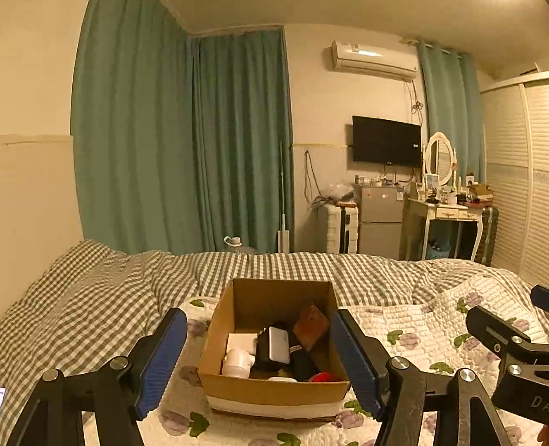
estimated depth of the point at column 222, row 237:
2.49 meters
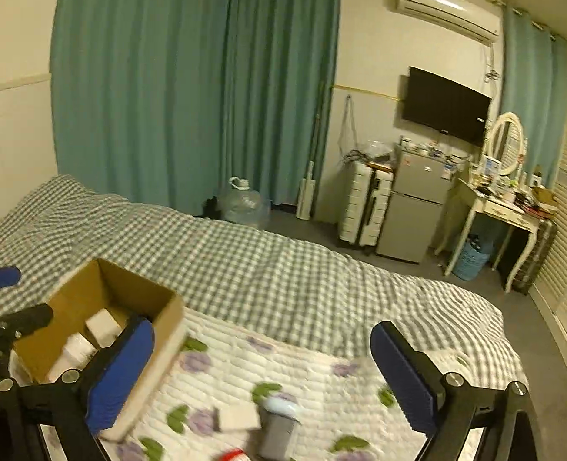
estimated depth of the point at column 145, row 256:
0.52 meters
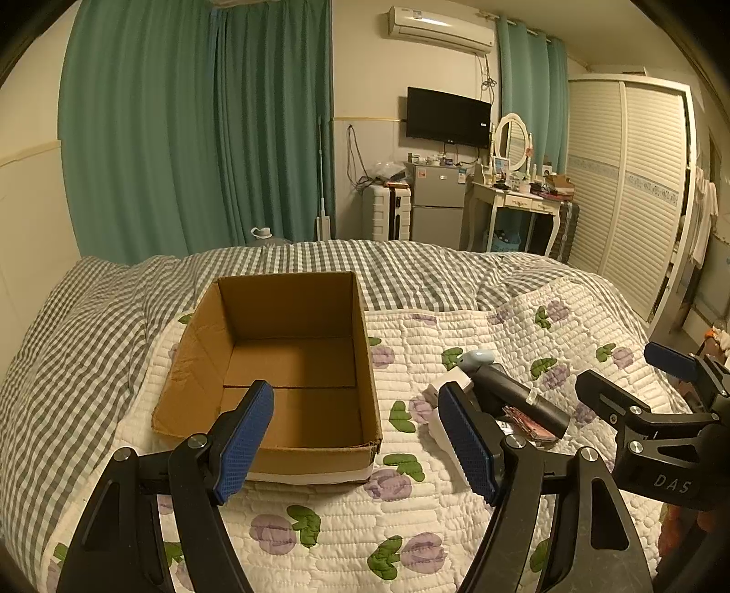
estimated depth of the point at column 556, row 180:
1.74 meters
